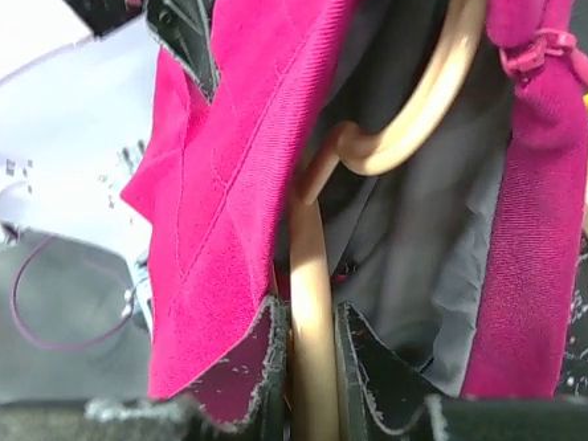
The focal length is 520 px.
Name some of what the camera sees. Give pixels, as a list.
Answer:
- hanger (436, 94)

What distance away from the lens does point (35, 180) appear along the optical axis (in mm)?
513

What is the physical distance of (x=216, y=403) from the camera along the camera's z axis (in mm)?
75

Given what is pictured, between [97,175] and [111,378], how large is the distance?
369 millimetres

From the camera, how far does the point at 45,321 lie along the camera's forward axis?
77.1 centimetres

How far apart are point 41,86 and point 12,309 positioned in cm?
33.4

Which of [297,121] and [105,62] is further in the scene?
[105,62]

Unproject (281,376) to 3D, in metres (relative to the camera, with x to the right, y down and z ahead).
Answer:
(-0.002, 0.028, 0.091)

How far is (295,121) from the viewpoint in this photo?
0.131 meters

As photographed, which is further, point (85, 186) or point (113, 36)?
point (113, 36)

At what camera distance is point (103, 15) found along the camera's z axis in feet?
1.198

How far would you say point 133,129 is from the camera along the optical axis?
90.0 cm

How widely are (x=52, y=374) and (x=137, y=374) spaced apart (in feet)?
0.421

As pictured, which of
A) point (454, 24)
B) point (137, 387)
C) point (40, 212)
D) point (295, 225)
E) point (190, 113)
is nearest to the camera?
point (454, 24)

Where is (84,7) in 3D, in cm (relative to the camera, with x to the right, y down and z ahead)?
(-14.0, -14.3, 35.8)

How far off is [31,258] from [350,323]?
845 mm

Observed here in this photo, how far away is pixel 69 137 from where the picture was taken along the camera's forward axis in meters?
0.859

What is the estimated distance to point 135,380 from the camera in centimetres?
68.8
